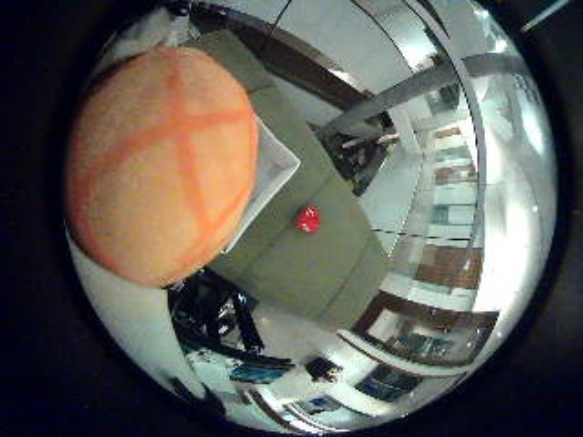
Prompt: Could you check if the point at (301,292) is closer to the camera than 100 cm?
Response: Yes

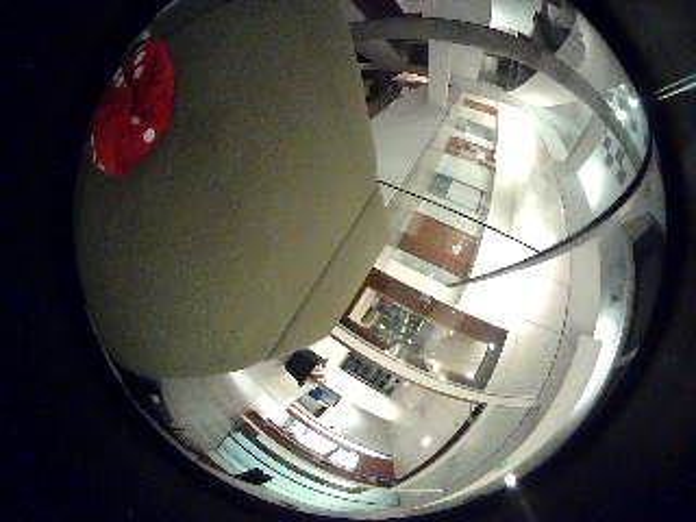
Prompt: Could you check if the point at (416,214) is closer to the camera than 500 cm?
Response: Yes

